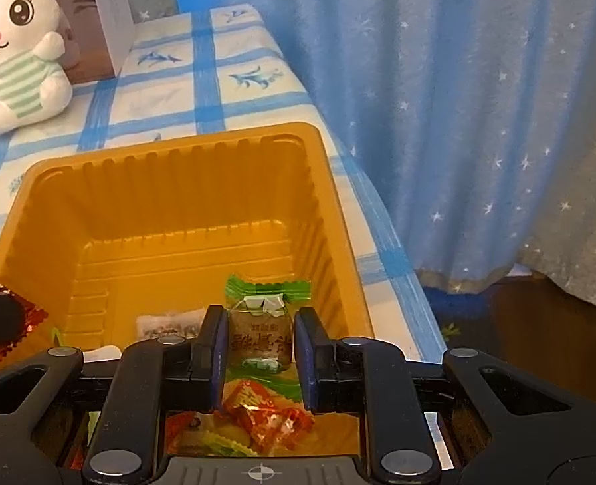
The z-distance from the camera to the spot at column 331, row 67 is 78.1 centimetres.
The depth at the spot at column 8, row 427 is 6.0 centimetres.
The spot at column 398, row 163 sits 88.3 centimetres from the camera.
Comparing the spot at column 547, row 12 and the spot at column 497, row 90, the smaller distance from the camera belongs to the spot at column 547, row 12.
From the look of it, the spot at column 135, row 216 is 36.0 centimetres from the camera.
The spot at column 106, row 439 has a depth from the camera of 6.3 centimetres.
